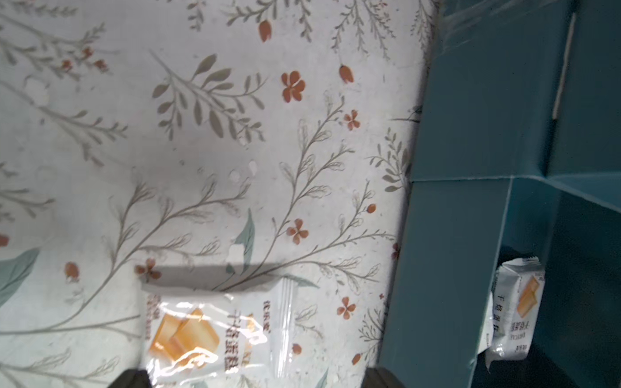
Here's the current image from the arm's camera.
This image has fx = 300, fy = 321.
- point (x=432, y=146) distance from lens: 20.5 centimeters.
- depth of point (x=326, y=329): 18.7 centimeters.
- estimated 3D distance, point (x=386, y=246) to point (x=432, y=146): 6.7 centimeters.
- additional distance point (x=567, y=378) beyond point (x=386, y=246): 6.6 centimeters.
